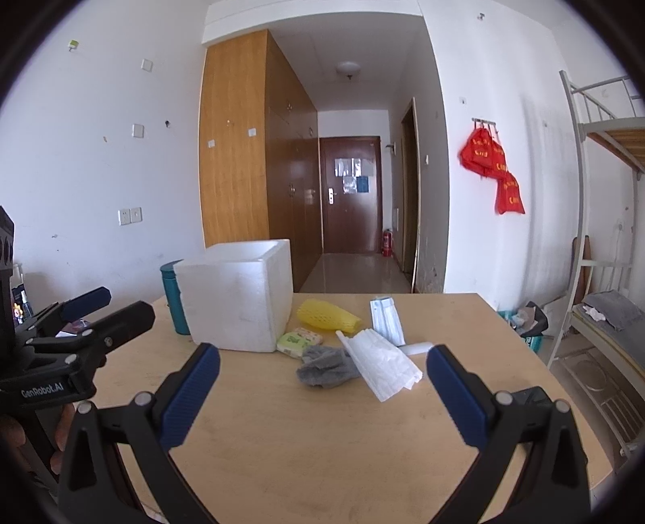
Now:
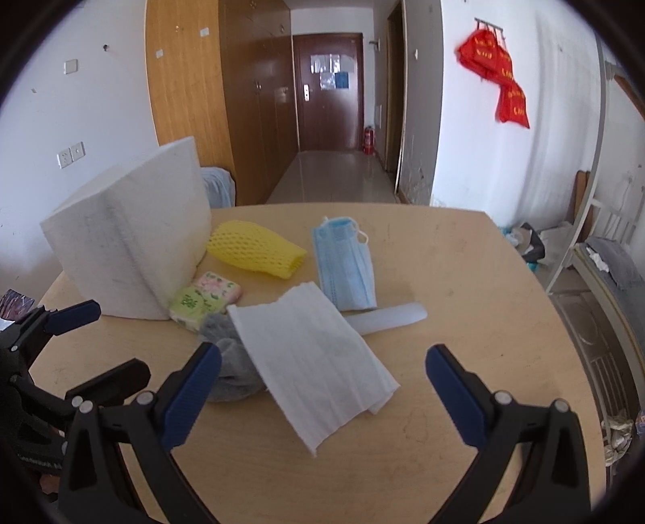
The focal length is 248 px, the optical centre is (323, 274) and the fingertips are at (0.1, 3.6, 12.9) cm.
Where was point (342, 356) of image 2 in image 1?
[393, 360]
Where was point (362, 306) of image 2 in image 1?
[398, 344]
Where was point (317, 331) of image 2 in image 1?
[380, 349]
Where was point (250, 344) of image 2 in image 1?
[350, 348]
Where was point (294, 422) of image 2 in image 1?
[372, 388]
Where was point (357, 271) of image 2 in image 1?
[395, 327]
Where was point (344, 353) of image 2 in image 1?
[394, 359]
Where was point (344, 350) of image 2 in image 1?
[394, 357]
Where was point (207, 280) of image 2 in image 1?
[300, 331]
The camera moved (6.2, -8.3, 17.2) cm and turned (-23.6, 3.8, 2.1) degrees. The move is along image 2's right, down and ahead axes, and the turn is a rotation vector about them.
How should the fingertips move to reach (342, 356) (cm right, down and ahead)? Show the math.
Match in image 1: (393, 360)
Lens distortion: small
Without the rotation = (393, 360) rotated by (23.6, -3.8, -2.1) degrees = (373, 252)
Shift in y = 252 − 356 = -104 px
Pixels from centre = 252 − 274 = -22 px
Depth = (focal length × move down − pixels from centre × move ahead) ÷ shift = (248 × (-8.3) − (-22) × 17.2) ÷ (-104) = (-2058.4 − (-378.4)) ÷ (-104) = -1680 ÷ (-104) = 16.2 cm
Right of the camera ≈ 1.3 cm
Down from the camera ≈ 5.6 cm
Offset = (right, down, depth) − fingertips = (1.3, 5.6, 16.2) − (0.1, 3.6, 12.9) = (1.2, 2.0, 3.3) cm
Between the fingers? no
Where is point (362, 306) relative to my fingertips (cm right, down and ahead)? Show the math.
Match in image 1: (398, 344)
Lens distortion: too large to triangulate
Depth ≈ 22.7 cm
Right of the camera = (x − centre x) × depth ÷ focal length = (362 − 323) × 22.7 ÷ 248 = 3.6 cm
Down from the camera = (y − centre y) × depth ÷ focal length = (306 − 274) × 22.7 ÷ 248 = 2.9 cm
Offset = (right, down, depth) − fingertips = (3.6, 2.9, 22.7) − (0.1, 3.6, 12.9) = (3.5, -0.7, 9.8) cm
Between the fingers? no
